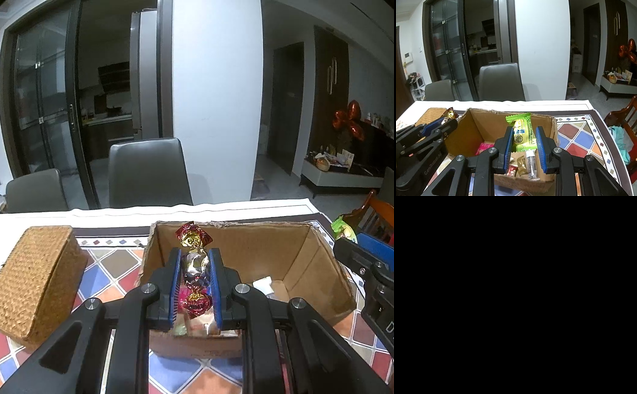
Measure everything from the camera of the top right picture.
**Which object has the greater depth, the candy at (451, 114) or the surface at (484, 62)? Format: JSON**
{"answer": "surface at (484, 62)"}

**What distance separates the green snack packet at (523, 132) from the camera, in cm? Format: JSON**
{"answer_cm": 11.6}

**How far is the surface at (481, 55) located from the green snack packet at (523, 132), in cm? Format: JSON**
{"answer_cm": 356.2}

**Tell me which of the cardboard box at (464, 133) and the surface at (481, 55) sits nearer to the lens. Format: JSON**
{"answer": "cardboard box at (464, 133)"}

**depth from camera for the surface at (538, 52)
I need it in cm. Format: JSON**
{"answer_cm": 113.3}

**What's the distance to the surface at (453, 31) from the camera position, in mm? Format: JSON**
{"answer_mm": 1192}

